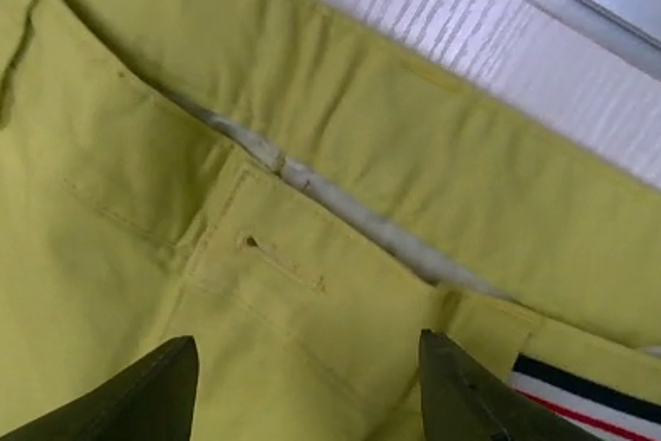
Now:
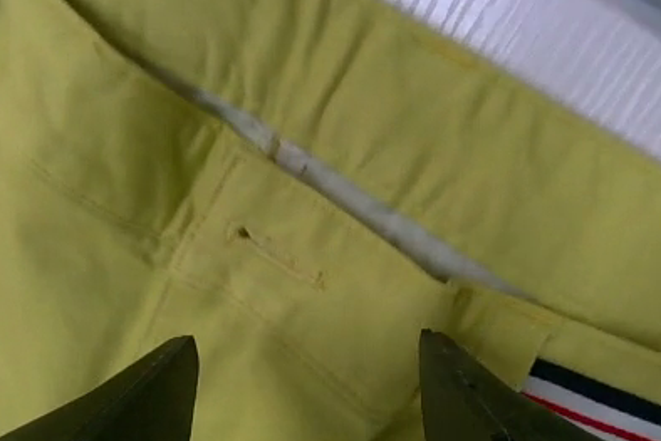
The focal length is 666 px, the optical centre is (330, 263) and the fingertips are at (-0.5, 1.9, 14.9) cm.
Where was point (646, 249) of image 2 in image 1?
[621, 252]
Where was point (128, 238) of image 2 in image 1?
[146, 248]
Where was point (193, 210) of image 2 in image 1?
[206, 221]
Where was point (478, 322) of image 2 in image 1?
[467, 322]
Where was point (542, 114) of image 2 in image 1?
[521, 132]
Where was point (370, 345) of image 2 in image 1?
[367, 344]
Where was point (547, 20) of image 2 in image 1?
[526, 47]
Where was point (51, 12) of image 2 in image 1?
[80, 45]
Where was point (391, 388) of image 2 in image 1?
[387, 384]
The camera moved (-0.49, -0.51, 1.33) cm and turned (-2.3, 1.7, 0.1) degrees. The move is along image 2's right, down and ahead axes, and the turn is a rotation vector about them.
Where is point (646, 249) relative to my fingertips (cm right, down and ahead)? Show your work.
In image 1: (621, 252)
Lens distortion: small
With the camera's turn undone = (621, 252) rotated by (2.3, -1.7, -0.1) degrees = (598, 225)
Shift in x = 598 - 646 = -48 px
Pixels from centre = 598 - 330 = 268 px
Depth = (focal length * move right - pixels from centre * move ahead) / shift = (666 * (-0.49) - 268 * 1.33) / (-48) = (-326.34 - 356.44) / (-48) = -682.78 / (-48) = 14.2 cm
Right of the camera = (x - centre x) * depth / focal length = (646 - 330) * 14.2 / 666 = 6.7 cm
Down from the camera = (y - centre y) * depth / focal length = (249 - 263) * 14.2 / 666 = -0.3 cm
Offset = (right, down, depth) - fingertips = (6.7, -0.3, 14.2) - (-0.5, 1.9, 14.9) = (7.2, -2.2, -0.7) cm
Between the fingers? no
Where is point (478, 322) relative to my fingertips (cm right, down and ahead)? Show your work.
In image 1: (467, 322)
Lens distortion: small
With the camera's turn undone = (467, 322) rotated by (2.3, -1.7, -0.1) degrees = (446, 295)
Shift in x = 446 - 478 = -32 px
Pixels from centre = 446 - 330 = 116 px
Depth = (focal length * move right - pixels from centre * move ahead) / shift = (666 * (-0.49) - 116 * 1.33) / (-32) = (-326.34 - 154.28) / (-32) = -480.62 / (-32) = 15.0 cm
Right of the camera = (x - centre x) * depth / focal length = (478 - 330) * 15.0 / 666 = 3.3 cm
Down from the camera = (y - centre y) * depth / focal length = (322 - 263) * 15.0 / 666 = 1.3 cm
Offset = (right, down, depth) - fingertips = (3.3, 1.3, 15.0) - (-0.5, 1.9, 14.9) = (3.8, -0.6, 0.1) cm
Between the fingers? maybe
